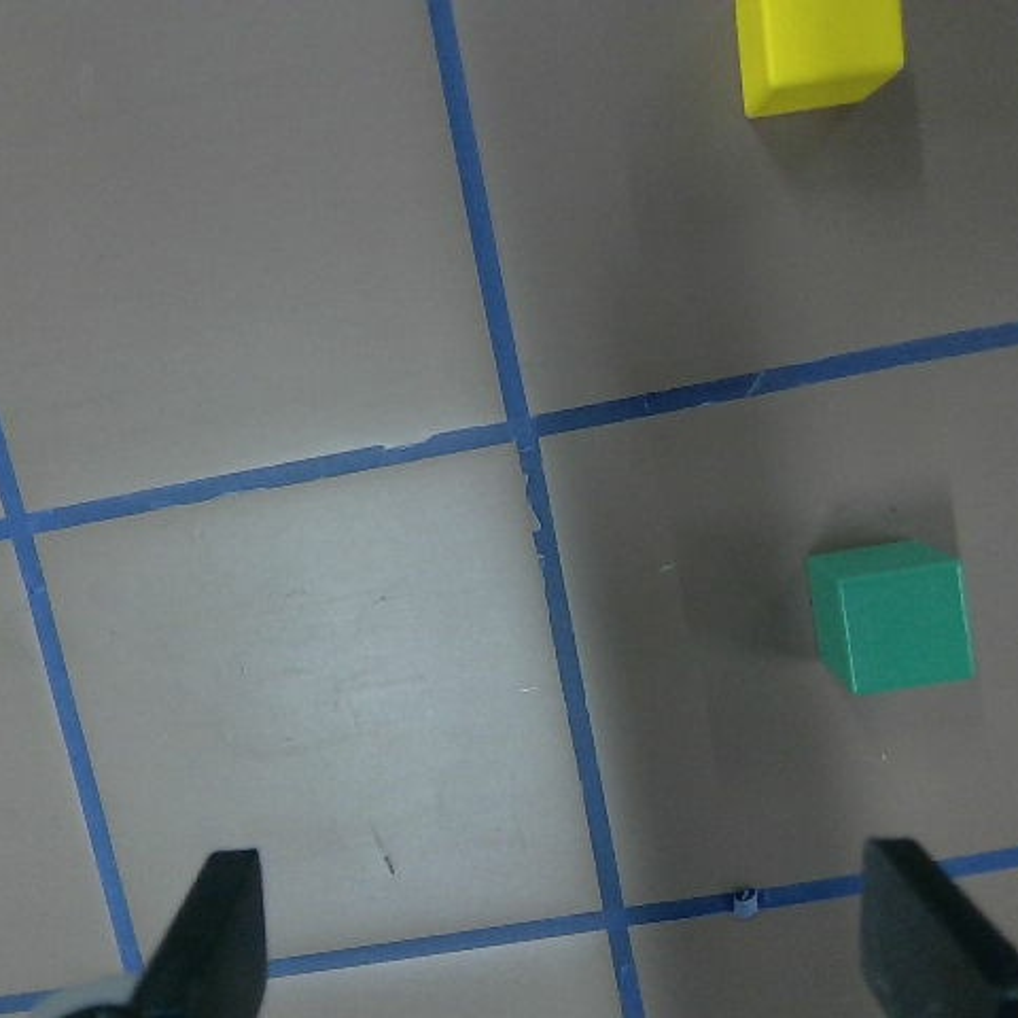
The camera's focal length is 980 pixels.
Right or left: which direction should I push the green block at (x=889, y=603) to widen its gap from the photo's centre line? Answer: right
In photo terms, if a rope tied to the yellow block at (x=815, y=54) is pulled rightwards, does the yellow block at (x=815, y=54) move toward the centre or away from the centre? Answer: away from the centre
